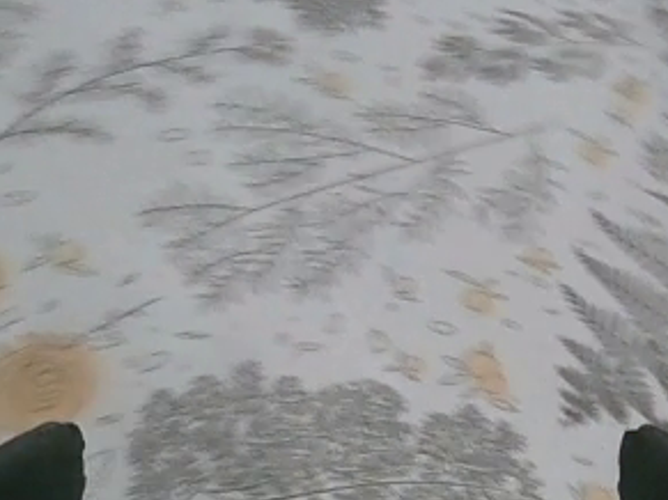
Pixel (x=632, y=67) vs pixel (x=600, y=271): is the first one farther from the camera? yes
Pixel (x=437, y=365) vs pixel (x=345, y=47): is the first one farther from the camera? no
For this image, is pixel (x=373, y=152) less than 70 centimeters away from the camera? yes
